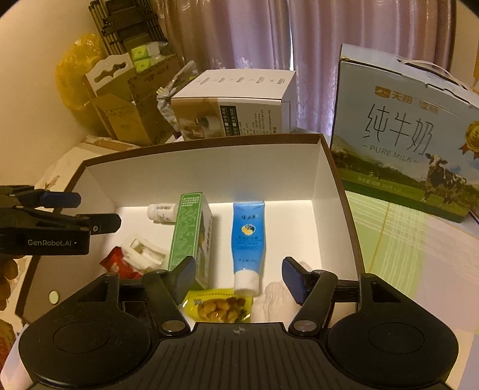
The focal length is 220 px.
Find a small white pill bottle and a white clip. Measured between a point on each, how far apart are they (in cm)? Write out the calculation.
Small white pill bottle: at (162, 211), depth ≈ 31.5 cm
White clip: at (143, 250), depth ≈ 28.0 cm
Gap across the image ≈ 5.5 cm
Depth gap = 31.5 − 28.0 = 3.5 cm
Distance = √(gap across the image² + depth gap²) = √(5.5² + 3.5²) = 6.5 cm
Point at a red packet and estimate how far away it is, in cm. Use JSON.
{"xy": [115, 261], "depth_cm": 26.9}
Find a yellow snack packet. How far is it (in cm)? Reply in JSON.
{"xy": [218, 305], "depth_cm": 23.0}
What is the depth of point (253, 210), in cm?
32.1
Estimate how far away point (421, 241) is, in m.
0.250
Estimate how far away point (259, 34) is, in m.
1.011
